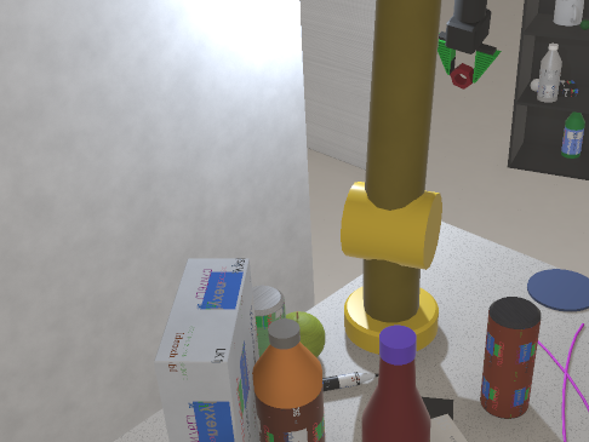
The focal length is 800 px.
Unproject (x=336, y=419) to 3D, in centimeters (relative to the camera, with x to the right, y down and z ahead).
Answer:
(4.7, 22.2, 88.3)

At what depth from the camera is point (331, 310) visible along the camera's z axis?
1.053 meters

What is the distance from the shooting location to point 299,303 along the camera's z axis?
1549mm

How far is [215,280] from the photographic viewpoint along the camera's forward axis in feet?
2.504

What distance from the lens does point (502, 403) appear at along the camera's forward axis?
33.63 inches

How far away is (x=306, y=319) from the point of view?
0.946m

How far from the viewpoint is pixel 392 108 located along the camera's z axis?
858 mm

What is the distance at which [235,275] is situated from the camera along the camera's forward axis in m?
0.768

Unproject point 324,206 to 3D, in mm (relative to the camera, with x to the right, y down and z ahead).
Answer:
(99, -48, 2656)

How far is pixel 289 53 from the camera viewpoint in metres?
1.298

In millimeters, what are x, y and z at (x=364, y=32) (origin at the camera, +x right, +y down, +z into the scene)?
(226, -613, 2601)

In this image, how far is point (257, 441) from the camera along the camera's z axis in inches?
33.05
